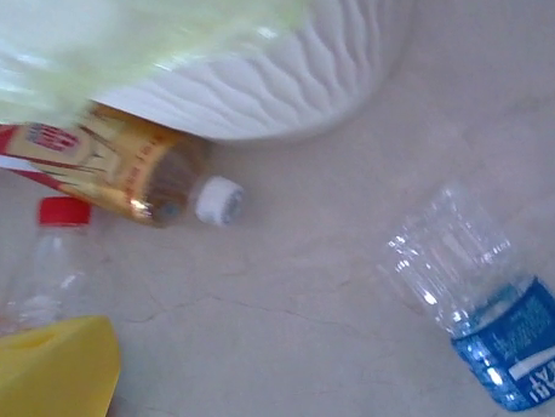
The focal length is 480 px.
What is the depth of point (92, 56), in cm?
11.6
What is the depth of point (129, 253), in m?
0.35
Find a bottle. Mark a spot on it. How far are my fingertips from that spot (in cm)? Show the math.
Where the fingertips would meet: at (353, 338), depth ≈ 9.3 cm
Bottle: at (514, 333), depth ≈ 24.2 cm
Forward = object depth - fingertip depth = 24.2 - 9.3 = 14.9 cm
Right of the fingertips ≈ 8.5 cm
Down from the fingertips ≈ 5.4 cm
Distance = sqrt(forward^2 + right^2 + down^2) = sqrt(14.9^2 + 8.5^2 + 5.4^2) = 18.0 cm
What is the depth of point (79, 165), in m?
0.29
